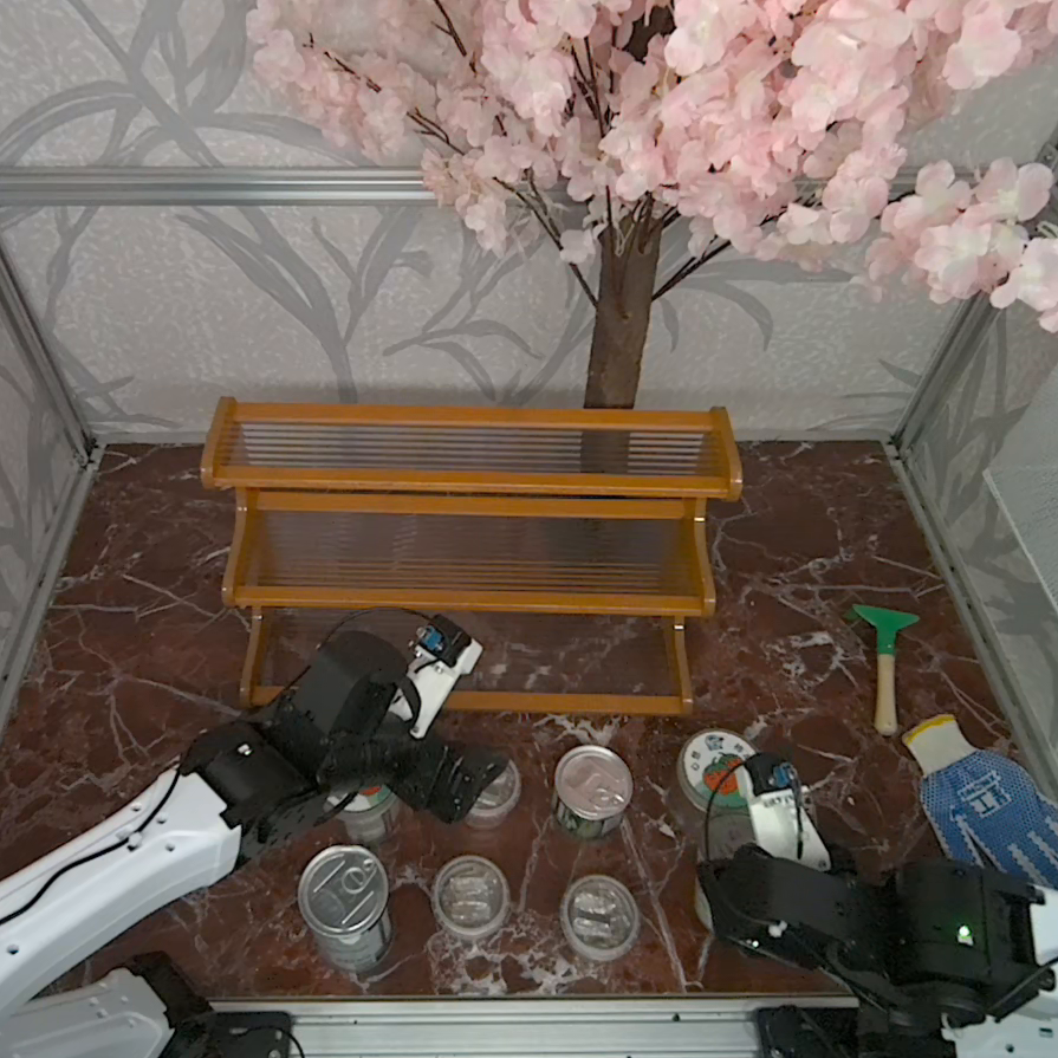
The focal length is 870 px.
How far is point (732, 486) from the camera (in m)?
0.783
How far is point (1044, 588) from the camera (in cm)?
82.1
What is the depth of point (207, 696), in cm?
98.0
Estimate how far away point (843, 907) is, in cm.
54.9
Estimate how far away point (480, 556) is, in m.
1.102
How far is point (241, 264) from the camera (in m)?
1.057
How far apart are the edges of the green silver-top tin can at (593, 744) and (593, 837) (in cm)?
8.7
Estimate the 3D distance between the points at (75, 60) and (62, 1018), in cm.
85.1
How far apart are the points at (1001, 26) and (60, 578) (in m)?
1.064
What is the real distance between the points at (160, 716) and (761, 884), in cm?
66.5
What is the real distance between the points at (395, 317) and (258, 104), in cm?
30.3
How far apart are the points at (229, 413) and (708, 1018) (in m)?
0.713
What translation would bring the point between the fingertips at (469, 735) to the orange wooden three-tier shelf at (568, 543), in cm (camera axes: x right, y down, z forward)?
13.3, -16.3, 34.0
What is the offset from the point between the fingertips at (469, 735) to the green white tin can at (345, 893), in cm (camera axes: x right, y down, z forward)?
-10.6, 11.9, -5.5
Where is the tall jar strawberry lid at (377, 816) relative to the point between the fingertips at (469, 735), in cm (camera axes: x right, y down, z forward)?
-8.7, 8.5, 3.4
